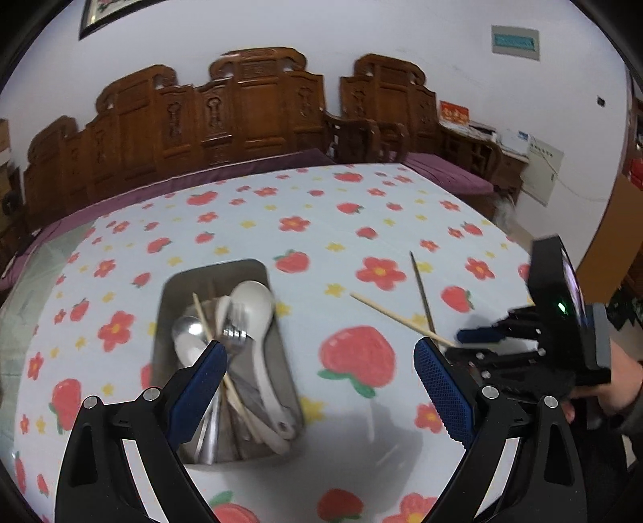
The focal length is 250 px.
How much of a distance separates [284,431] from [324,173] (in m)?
0.623

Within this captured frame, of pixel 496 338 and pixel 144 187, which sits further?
pixel 144 187

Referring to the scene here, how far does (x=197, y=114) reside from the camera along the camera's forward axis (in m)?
0.958

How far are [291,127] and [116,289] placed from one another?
117.1 centimetres

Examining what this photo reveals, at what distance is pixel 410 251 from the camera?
379 mm

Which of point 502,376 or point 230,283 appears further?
point 230,283

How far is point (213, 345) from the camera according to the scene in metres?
0.103

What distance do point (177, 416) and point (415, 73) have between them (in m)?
1.833

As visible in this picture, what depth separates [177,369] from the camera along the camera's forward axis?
213 mm

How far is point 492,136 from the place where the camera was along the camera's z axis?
128.8 cm

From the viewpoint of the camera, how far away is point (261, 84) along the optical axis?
3.232 feet

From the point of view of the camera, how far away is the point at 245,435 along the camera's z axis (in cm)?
17.5

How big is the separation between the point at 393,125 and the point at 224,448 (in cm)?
102.9

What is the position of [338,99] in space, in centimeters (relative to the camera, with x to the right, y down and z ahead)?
(10.5, -100.9, 117.1)

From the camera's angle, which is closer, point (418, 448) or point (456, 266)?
point (418, 448)

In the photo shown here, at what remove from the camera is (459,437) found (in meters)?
0.060

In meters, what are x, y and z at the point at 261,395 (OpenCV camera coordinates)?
(-0.056, 0.113, 0.205)
